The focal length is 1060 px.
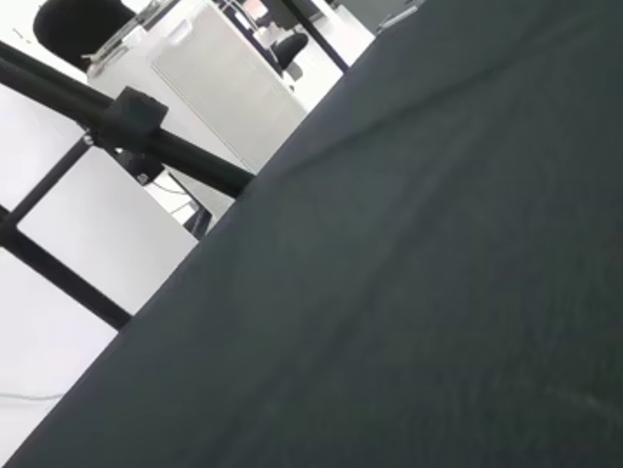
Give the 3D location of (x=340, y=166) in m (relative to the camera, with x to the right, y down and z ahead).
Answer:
(0.015, -0.036, 0.557)

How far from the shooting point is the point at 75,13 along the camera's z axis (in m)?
3.264

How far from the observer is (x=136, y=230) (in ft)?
8.729

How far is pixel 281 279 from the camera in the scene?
18.88 inches

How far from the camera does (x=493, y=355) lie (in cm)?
28.7

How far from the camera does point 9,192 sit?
7.970ft

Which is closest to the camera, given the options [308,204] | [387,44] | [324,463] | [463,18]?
[324,463]

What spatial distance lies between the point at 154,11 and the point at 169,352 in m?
2.587

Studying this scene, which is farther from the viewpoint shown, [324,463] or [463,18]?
[463,18]

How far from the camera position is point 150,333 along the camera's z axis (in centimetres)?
56.8

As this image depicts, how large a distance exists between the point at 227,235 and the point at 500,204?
0.903 feet

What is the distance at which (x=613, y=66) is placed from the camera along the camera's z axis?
389 millimetres

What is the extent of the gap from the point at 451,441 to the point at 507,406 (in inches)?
0.69

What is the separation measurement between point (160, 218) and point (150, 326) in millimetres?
2143

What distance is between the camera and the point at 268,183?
2.106 feet

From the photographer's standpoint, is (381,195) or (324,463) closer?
(324,463)

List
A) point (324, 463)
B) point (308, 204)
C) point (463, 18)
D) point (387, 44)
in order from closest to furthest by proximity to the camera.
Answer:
point (324, 463)
point (308, 204)
point (463, 18)
point (387, 44)

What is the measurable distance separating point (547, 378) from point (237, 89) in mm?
2613

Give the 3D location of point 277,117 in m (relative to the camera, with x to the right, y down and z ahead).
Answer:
(-0.090, -0.313, 2.868)

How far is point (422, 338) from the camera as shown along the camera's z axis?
1.075ft

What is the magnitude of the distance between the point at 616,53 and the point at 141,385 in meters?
0.261

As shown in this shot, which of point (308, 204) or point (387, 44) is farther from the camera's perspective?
point (387, 44)

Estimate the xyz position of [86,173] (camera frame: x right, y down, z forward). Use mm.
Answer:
(-540, -146, 2621)
